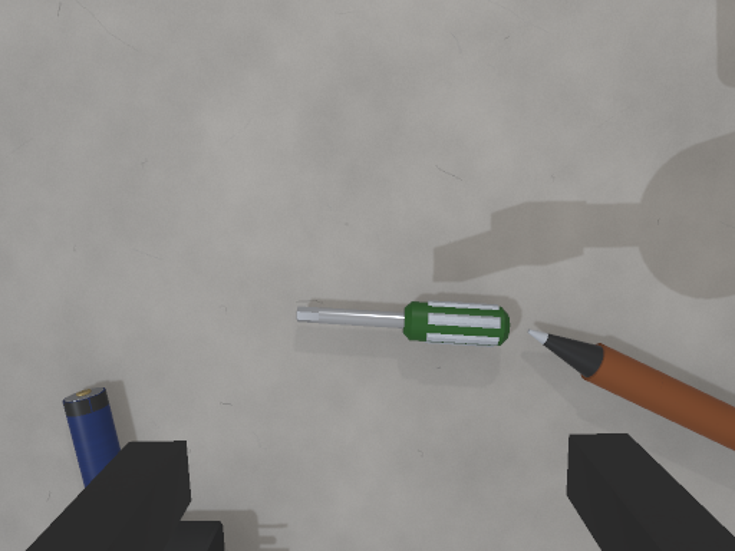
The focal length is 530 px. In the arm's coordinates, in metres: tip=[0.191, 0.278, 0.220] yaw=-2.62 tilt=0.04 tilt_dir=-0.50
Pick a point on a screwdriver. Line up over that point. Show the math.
Screwdriver: pixel (425, 322)
Spot straight below the gripper: (380, 325)
Error right in the picture ~ 0.020 m
Error up in the picture ~ 0.005 m
Picture right, in the arm's axes = (cos(yaw), sin(yaw)) = (cos(-2.62), sin(-2.62)) = (-0.867, -0.498)
Picture up, in the arm's axes = (-sin(yaw), cos(yaw)) = (0.498, -0.867)
Move = error right * picture right + error up * picture up = 0.020 * (-0.867, -0.498) + 0.005 * (0.498, -0.867) = (-0.015, -0.014) m
Target = tip + move = (0.191, 0.278) + (-0.015, -0.014) = (0.176, 0.264) m
Distance to move = sqrt((-0.015)**2 + (-0.014)**2) = 0.021 m
Lined up before moving (within 0.02 m)? 0.021 >= 0.02, so no
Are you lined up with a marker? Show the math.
Marker: pixel (646, 386)
Spot straight below the gripper: (380, 325)
Error right in the picture ~ 0.115 m
Error up in the picture ~ -0.025 m
Picture right, in the arm's axes = (cos(yaw), sin(yaw)) = (cos(-2.62), sin(-2.62)) = (-0.867, -0.498)
Picture up, in the arm's axes = (-sin(yaw), cos(yaw)) = (0.498, -0.867)
Move = error right * picture right + error up * picture up = 0.115 * (-0.867, -0.498) + (-0.025) * (0.498, -0.867) = (-0.112, -0.036) m
Target = tip + move = (0.191, 0.278) + (-0.112, -0.036) = (0.079, 0.242) m
Distance to move = sqrt((-0.112)**2 + (-0.036)**2) = 0.118 m
Lined up (within 0.02 m)? 0.118 >= 0.02, so no
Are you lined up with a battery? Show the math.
Battery: pixel (91, 431)
Spot straight below the gripper: (380, 325)
Error right in the picture ~ -0.131 m
Error up in the picture ~ -0.042 m
Picture right, in the arm's axes = (cos(yaw), sin(yaw)) = (cos(-2.62), sin(-2.62)) = (-0.867, -0.498)
Picture up, in the arm's axes = (-sin(yaw), cos(yaw)) = (0.498, -0.867)
Move = error right * picture right + error up * picture up = -0.131 * (-0.867, -0.498) + (-0.042) * (0.498, -0.867) = (0.093, 0.102) m
Target = tip + move = (0.191, 0.278) + (0.093, 0.102) = (0.284, 0.380) m
Distance to move = sqrt(0.093**2 + 0.102**2) = 0.138 m
Lined up (within 0.02 m)? 0.138 >= 0.02, so no
